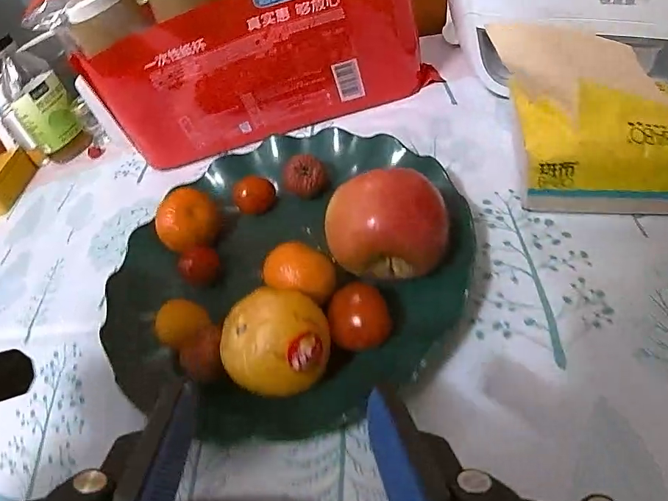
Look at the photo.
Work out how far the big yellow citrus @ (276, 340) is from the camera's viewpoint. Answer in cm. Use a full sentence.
The depth of the big yellow citrus @ (276, 340) is 19.9 cm.
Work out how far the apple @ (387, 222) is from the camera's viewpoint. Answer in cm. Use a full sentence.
The depth of the apple @ (387, 222) is 21.3 cm.
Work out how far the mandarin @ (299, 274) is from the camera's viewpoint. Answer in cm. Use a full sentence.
The depth of the mandarin @ (299, 274) is 23.1 cm.
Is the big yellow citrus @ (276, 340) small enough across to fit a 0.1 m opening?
yep
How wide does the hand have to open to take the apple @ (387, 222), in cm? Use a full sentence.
To fit around the apple @ (387, 222), the fingers should spread 6.6 cm.
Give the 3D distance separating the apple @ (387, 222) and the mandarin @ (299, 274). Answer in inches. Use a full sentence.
The segment joining the apple @ (387, 222) and the mandarin @ (299, 274) has a length of 2.1 in.
